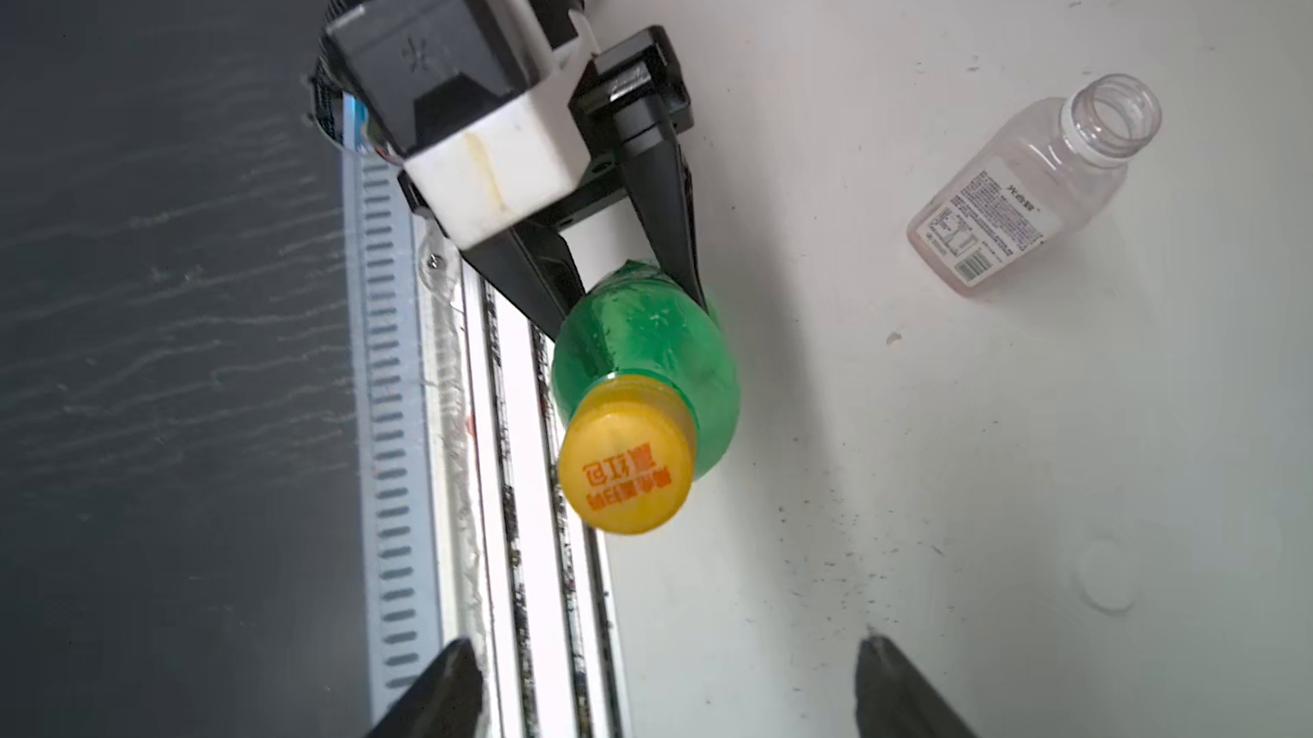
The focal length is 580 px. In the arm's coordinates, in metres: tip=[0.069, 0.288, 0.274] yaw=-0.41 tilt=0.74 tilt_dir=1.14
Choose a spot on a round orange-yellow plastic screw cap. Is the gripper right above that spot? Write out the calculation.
Round orange-yellow plastic screw cap: pixel (627, 463)
Going straight down, the gripper lands at: (662, 555)
Gap right in the picture ≈ -0.009 m
Gap up in the picture ≈ 0.032 m
Picture right, in the arm's axes = (cos(yaw), sin(yaw)) = (cos(-0.41), sin(-0.41)) = (0.917, -0.399)
Picture up, in the arm's axes = (-sin(yaw), cos(yaw)) = (0.399, 0.917)
Move = gap right × picture right + gap up × picture up = -0.009 × (0.917, -0.399) + 0.032 × (0.399, 0.917) = (0.005, 0.033) m
Target = tip + move = (0.069, 0.288) + (0.005, 0.033) = (0.074, 0.321) m
Length of the move = √(0.005² + 0.033²) = 0.033 m
Lined up (within 0.02 m)? 0.033 ≥ 0.02, so no
